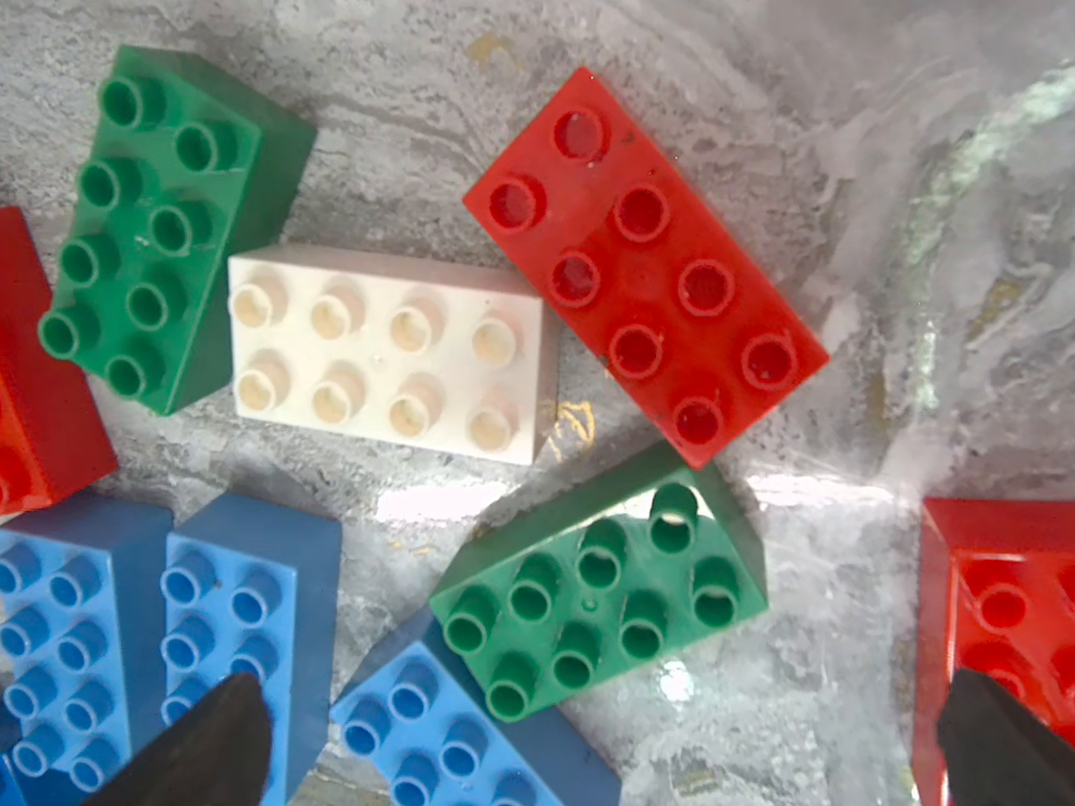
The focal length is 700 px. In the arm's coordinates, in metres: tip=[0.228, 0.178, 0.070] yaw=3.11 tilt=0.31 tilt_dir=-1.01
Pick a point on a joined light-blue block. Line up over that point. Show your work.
Joined light-blue block: at (256, 556)
Where the gripper would land: (640, 553)
Offset right in the picture: about -0.085 m
Offset up in the picture: about -0.011 m
Picture right, in the arm's axes = (cos(yaw), sin(yaw)) = (cos(3.11), sin(3.11)) = (-1.000, 0.032)
Picture up, in the arm's axes = (-sin(yaw), cos(yaw)) = (-0.032, -1.000)
Move = offset right * picture right + offset up * picture up = -0.085 * (-1.000, 0.032) + (-0.011) * (-0.032, -1.000) = (0.085, 0.008) m
Target = tip + move = (0.228, 0.178) + (0.085, 0.008) = (0.313, 0.186) m
Distance to move = sqrt(0.085^2 + 0.008^2) = 0.085 m
Already lined up (within 0.02 m)? 0.085 >= 0.02, so no
